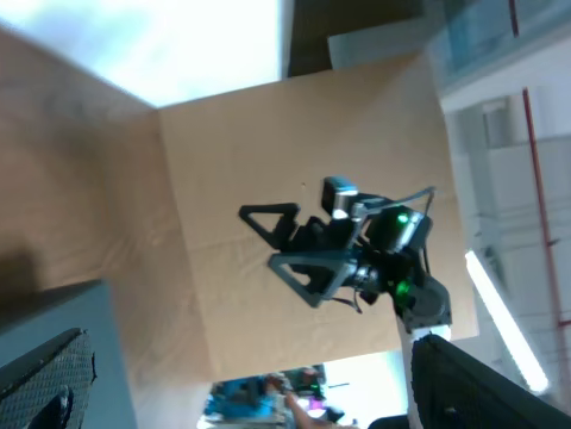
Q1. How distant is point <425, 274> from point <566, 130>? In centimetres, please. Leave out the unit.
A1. 295.9

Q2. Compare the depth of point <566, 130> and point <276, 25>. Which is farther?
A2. point <566, 130>

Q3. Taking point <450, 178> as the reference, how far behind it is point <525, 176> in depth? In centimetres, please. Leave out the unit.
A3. 199.2

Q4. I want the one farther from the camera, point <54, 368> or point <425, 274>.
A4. point <425, 274>

